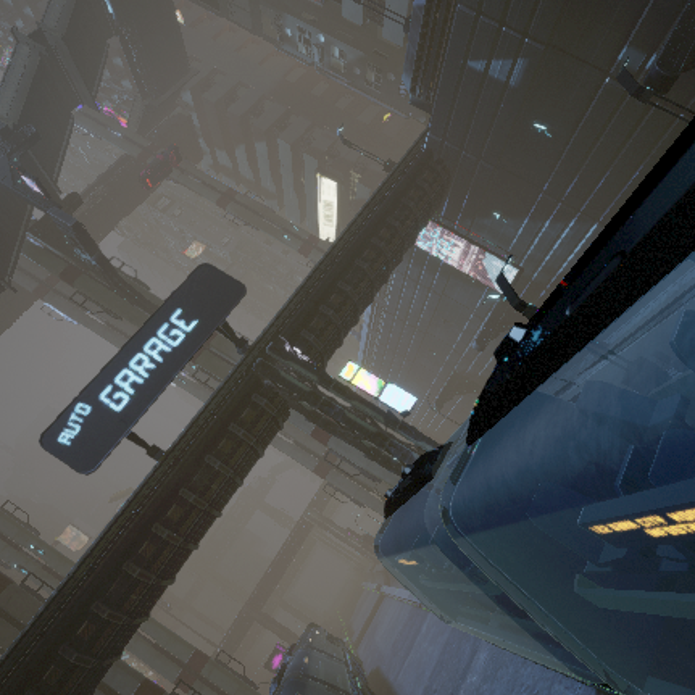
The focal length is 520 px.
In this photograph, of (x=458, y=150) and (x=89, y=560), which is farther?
(x=458, y=150)

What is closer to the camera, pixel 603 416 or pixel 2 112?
pixel 603 416

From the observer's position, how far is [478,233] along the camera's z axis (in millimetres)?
27588

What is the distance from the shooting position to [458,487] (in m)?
5.81

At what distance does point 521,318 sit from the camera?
3014cm

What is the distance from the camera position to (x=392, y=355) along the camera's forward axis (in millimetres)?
46461

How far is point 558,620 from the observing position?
529cm

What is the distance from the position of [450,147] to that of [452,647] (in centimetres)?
2304

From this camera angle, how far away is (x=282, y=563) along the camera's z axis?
6784 cm

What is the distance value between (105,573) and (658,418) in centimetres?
1730

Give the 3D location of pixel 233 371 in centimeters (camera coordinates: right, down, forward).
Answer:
(-398, 86, 1883)

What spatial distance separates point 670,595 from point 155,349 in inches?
656

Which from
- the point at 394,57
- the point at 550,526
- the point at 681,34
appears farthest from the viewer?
the point at 394,57

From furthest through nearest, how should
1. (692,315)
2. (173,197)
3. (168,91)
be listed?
(173,197) > (168,91) > (692,315)

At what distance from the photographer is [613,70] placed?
17.0 m

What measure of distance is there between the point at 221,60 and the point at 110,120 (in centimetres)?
1275

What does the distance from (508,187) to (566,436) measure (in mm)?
20457

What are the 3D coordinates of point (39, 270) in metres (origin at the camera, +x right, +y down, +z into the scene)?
(-25.04, -6.37, 44.69)

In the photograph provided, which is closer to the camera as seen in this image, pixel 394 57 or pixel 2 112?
pixel 2 112

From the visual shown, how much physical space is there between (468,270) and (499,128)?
962 centimetres

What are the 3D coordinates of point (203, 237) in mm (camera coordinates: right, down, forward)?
(-21160, -16523, 79723)

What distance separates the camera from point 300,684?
19.8 m

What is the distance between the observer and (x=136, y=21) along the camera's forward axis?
130 ft
